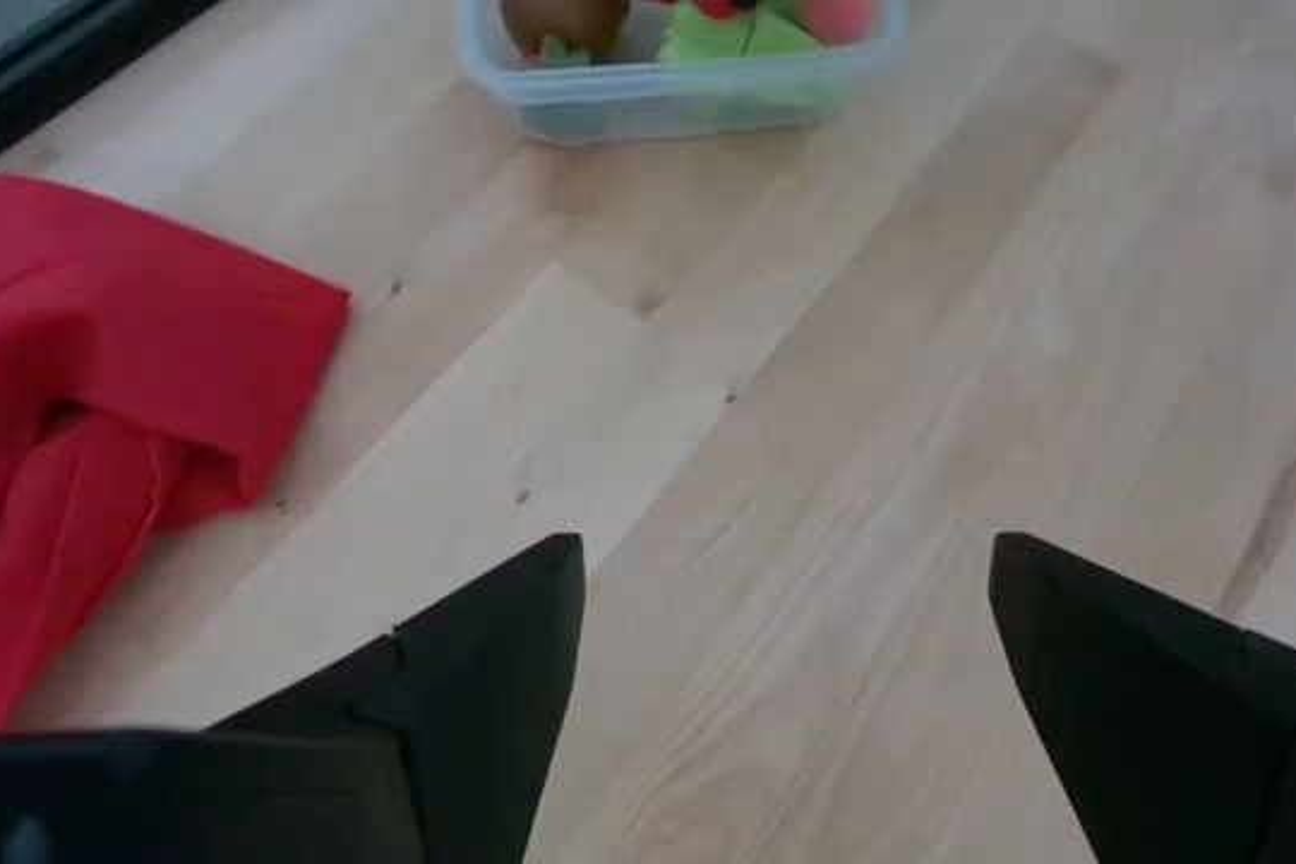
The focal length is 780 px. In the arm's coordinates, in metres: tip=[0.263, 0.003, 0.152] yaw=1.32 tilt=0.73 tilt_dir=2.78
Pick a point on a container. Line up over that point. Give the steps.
Container: pixel (639, 97)
Where the gripper would land: (708, 673)
Error right in the picture ≈ -0.030 m
Error up in the picture ≈ 0.202 m
Picture right, in the arm's axes = (cos(yaw), sin(yaw)) = (cos(1.32), sin(1.32)) = (0.248, 0.969)
Picture up, in the arm's axes = (-sin(yaw), cos(yaw)) = (-0.969, 0.248)
Move = error right × picture right + error up × picture up = -0.030 × (0.248, 0.969) + 0.202 × (-0.969, 0.248) = (-0.203, 0.021) m
Goal = tip + move = (0.263, 0.003) + (-0.203, 0.021) = (0.060, 0.024) m
Length of the move = √((-0.203)² + 0.021²) = 0.204 m
Lined up to begin with (within 0.02 m)? 0.204 ≥ 0.02, so no
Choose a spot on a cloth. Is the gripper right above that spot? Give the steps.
Cloth: pixel (145, 339)
Where the gripper would land: (708, 673)
Error right in the picture ≈ -0.181 m
Error up in the picture ≈ 0.096 m
Picture right, in the arm's axes = (cos(yaw), sin(yaw)) = (cos(1.32), sin(1.32)) = (0.248, 0.969)
Picture up, in the arm's axes = (-sin(yaw), cos(yaw)) = (-0.969, 0.248)
Move = error right × picture right + error up × picture up = -0.181 × (0.248, 0.969) + 0.096 × (-0.969, 0.248) = (-0.138, -0.152) m
Goal = tip + move = (0.263, 0.003) + (-0.138, -0.152) = (0.125, -0.149) m
Length of the move = √((-0.138)² + (-0.152)²) = 0.205 m
Lined up (within 0.02 m)? 0.205 ≥ 0.02, so no
